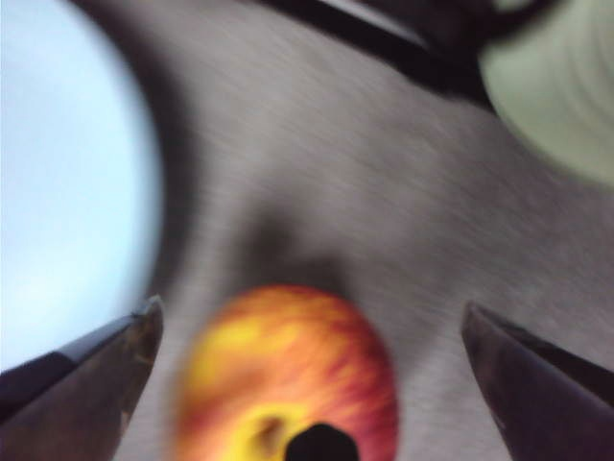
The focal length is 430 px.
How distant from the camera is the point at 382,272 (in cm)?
18.0

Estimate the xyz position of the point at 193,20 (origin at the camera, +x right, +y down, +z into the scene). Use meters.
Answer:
(-0.051, -0.089, 0.185)

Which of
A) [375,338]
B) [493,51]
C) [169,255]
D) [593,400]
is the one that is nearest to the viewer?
[593,400]

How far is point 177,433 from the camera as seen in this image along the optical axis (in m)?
0.087

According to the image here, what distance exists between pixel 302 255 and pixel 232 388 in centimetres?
7.5

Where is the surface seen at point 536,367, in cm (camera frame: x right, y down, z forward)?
(4.0, 2.5, 7.8)

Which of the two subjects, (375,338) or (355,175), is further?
(355,175)

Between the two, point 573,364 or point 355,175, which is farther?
point 355,175

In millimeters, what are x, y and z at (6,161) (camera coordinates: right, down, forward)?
(-124, -27, 174)

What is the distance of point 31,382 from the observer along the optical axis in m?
0.065

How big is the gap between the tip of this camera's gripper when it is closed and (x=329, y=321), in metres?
0.013

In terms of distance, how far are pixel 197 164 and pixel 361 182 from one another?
6.9cm

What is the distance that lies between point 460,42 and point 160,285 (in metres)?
0.150

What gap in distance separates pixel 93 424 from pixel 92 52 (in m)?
0.148

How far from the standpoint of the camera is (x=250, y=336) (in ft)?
0.387

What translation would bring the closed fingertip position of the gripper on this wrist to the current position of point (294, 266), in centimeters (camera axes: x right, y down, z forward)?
(-0.8, -1.0, 4.6)

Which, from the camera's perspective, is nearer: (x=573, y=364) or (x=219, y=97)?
(x=573, y=364)

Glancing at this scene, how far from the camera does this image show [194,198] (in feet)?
0.590

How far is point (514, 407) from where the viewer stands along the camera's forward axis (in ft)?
0.224

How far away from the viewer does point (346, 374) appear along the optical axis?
11.6 cm

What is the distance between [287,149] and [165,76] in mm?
60

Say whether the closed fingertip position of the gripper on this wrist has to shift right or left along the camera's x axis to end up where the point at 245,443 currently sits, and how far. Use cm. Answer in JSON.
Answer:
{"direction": "left", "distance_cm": 1.8}

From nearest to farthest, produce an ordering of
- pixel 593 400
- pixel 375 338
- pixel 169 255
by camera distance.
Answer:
pixel 593 400, pixel 375 338, pixel 169 255

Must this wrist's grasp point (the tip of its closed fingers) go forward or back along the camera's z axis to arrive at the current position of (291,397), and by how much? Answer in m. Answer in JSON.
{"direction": "back", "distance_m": 0.021}

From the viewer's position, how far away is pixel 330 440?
0.112 m

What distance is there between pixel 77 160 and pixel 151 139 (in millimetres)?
29

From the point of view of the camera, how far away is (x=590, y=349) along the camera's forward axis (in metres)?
0.181
